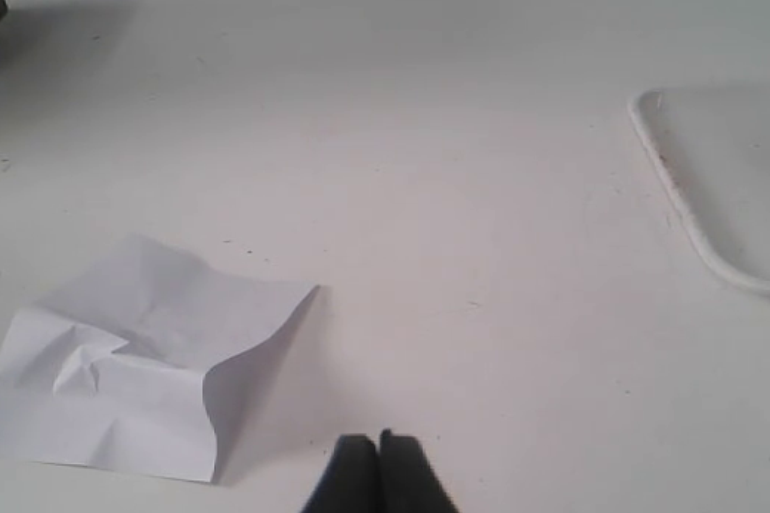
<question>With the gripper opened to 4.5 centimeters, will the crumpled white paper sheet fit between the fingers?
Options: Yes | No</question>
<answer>No</answer>
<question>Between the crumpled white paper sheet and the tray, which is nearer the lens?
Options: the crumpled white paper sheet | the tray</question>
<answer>the crumpled white paper sheet</answer>
